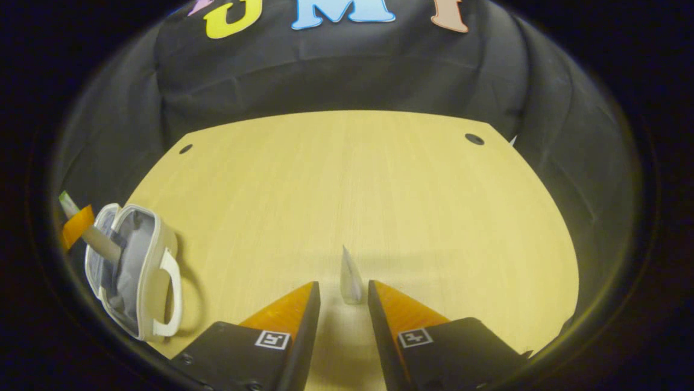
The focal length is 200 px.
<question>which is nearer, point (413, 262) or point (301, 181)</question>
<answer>Point (413, 262).</answer>
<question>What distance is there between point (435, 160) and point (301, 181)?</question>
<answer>Around 24.9 cm.</answer>
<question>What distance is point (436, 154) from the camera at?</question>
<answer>Around 35.0 cm.</answer>
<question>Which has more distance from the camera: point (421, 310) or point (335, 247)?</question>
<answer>Point (335, 247).</answer>
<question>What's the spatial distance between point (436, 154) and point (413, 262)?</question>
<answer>Around 25.1 cm.</answer>
